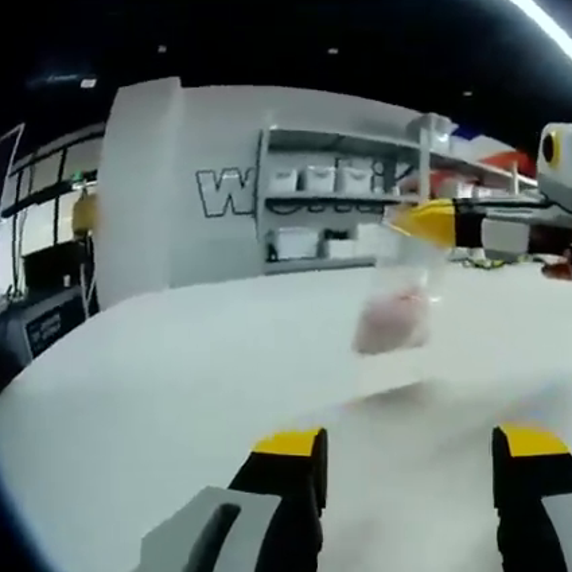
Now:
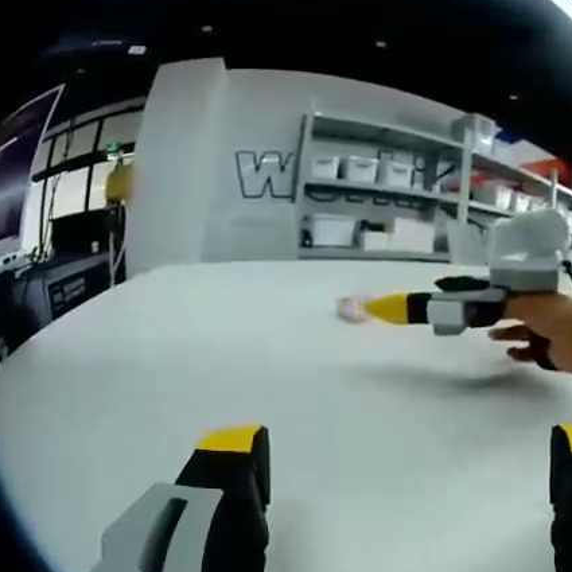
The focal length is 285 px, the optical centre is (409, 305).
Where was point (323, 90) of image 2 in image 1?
[278, 103]
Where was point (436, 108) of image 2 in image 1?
[391, 111]
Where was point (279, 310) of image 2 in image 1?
[238, 329]
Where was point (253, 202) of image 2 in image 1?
[216, 221]
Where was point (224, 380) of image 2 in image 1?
[185, 403]
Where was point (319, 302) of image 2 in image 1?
[278, 317]
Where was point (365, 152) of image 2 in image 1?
[322, 161]
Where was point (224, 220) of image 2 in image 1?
[188, 242]
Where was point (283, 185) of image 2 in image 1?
[244, 201]
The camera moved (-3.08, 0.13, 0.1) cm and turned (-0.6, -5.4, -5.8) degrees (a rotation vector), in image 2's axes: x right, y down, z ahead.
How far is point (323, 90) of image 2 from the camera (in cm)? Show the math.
Match in image 1: (278, 103)
Lens distortion: too large to triangulate
Depth: about 225.9 cm
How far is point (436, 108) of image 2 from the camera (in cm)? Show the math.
Match in image 1: (391, 111)
Lens distortion: too large to triangulate
Depth: about 293.2 cm
